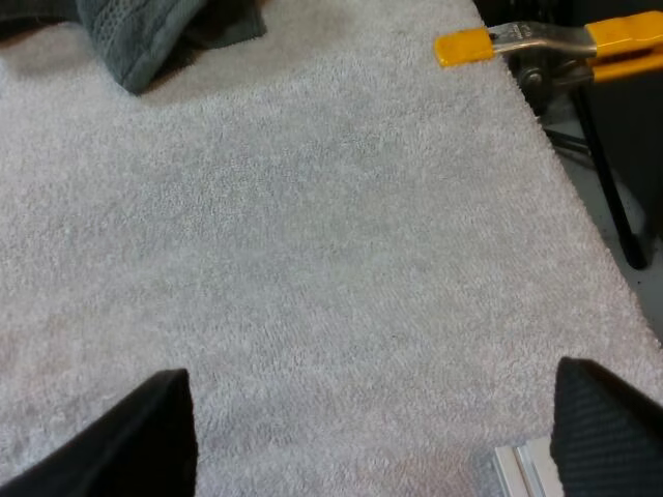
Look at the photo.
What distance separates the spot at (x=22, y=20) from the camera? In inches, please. 16.5 in.
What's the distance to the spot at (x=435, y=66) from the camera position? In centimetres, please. The depth is 36.6 cm.
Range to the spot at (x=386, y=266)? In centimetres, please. 30.2 cm.
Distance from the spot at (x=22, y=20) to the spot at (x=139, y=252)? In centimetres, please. About 21.3 cm, straight-line.
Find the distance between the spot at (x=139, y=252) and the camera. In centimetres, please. I'd estimate 32.0 cm.
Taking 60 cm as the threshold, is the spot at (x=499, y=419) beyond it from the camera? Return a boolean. False
